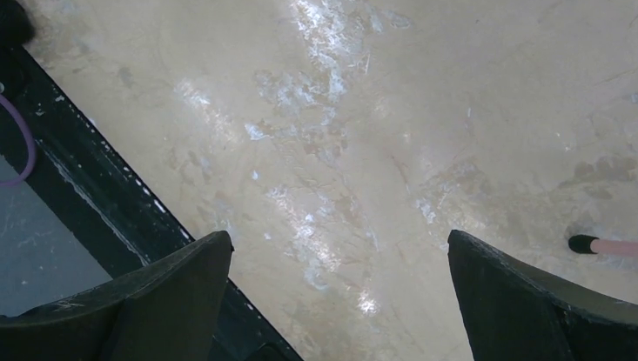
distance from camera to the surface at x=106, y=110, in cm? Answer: 44.7
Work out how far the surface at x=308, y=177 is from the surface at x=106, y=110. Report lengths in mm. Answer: 247
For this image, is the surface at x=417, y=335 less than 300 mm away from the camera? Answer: no
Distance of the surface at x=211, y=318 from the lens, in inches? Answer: 5.0
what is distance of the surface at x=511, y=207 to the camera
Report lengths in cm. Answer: 38.1
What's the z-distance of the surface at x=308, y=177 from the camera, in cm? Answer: 41.6
